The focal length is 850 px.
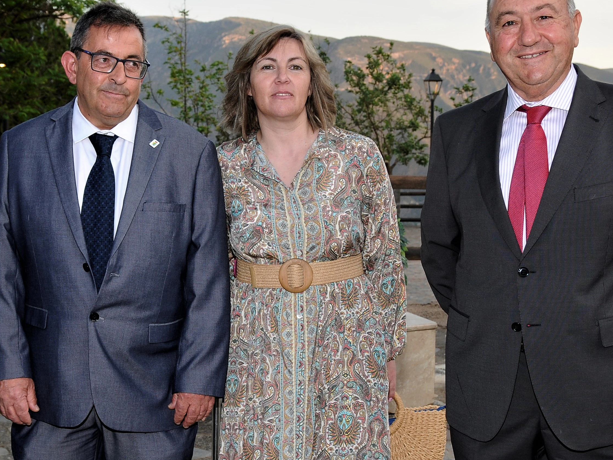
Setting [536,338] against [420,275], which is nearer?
[536,338]

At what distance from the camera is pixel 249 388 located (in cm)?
295

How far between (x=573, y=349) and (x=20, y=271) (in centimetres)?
175

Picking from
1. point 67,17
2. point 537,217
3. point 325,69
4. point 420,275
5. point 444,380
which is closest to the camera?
point 537,217

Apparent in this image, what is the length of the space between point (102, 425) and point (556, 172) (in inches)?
64.2

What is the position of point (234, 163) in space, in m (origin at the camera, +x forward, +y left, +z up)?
(3.05, 0.26, 0.24)

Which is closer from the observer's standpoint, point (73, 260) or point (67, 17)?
point (73, 260)

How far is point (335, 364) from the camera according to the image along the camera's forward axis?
2.96 metres

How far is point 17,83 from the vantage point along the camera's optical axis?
16.2m

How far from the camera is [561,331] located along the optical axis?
101 inches

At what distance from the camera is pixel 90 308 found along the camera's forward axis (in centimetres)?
264

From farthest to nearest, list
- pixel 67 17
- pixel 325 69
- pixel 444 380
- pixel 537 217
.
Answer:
1. pixel 67 17
2. pixel 444 380
3. pixel 325 69
4. pixel 537 217

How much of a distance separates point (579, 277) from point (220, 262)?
110 cm

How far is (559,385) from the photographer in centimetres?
257

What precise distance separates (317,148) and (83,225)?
2.90 ft

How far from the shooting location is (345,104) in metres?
27.9

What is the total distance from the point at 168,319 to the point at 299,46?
42.6 inches

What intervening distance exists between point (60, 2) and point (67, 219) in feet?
51.6

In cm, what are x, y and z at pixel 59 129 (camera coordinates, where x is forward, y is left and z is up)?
(276, 82, 34)

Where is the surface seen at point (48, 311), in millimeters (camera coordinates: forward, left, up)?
(2658, 830, -263)

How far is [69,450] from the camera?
2.67 meters

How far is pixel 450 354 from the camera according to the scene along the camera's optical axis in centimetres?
282
